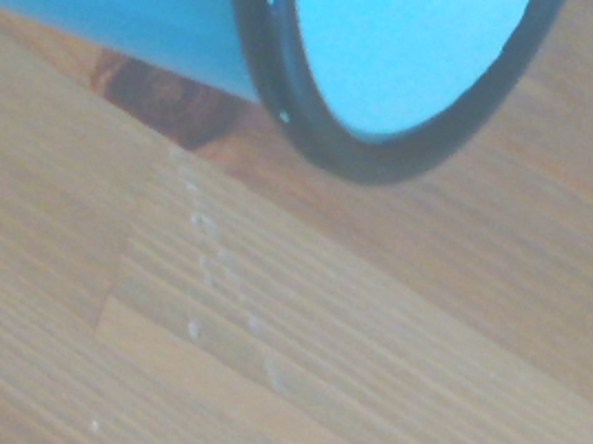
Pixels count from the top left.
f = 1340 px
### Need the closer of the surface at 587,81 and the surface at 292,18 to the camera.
The surface at 292,18.

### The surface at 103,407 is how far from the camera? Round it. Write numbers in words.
Ten inches.

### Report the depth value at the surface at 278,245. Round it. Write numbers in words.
Nine inches.

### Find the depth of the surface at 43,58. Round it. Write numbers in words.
Ten inches.

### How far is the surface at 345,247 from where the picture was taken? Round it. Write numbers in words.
Nine inches.

